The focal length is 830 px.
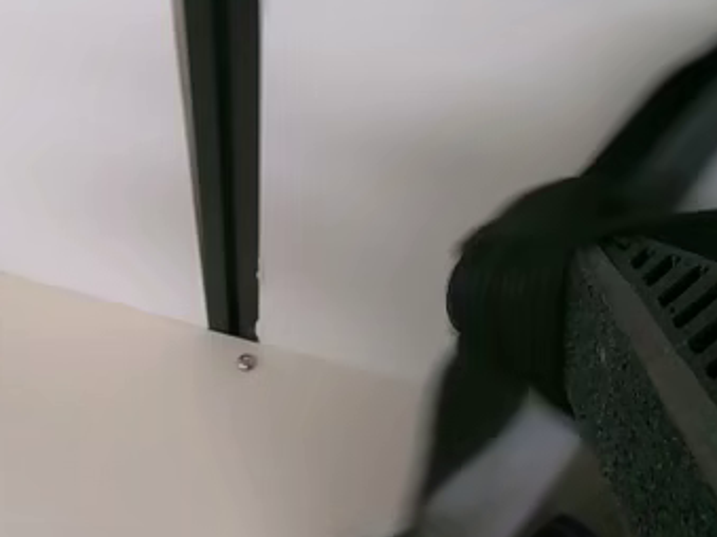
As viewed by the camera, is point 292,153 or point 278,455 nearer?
point 292,153

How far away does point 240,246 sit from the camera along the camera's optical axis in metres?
0.540

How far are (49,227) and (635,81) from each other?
40.7cm

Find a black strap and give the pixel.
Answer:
(517, 286)

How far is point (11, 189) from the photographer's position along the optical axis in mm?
552

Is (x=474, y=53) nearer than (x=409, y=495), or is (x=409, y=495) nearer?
(x=474, y=53)

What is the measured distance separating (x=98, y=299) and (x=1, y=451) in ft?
0.436

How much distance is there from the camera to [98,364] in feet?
2.013

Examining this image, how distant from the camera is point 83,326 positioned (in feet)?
2.065

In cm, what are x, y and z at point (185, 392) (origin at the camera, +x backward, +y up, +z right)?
(-60.9, -8.9, -12.6)

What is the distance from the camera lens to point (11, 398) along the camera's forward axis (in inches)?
23.31

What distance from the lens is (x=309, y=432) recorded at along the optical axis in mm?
600

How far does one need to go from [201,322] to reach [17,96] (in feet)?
0.756

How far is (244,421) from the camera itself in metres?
0.600

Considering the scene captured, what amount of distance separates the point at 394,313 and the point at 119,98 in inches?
8.92

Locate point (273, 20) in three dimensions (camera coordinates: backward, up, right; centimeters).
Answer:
(-37.9, 11.6, -4.0)

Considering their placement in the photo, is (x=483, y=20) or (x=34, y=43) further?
(x=34, y=43)

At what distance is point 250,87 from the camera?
1.369 feet
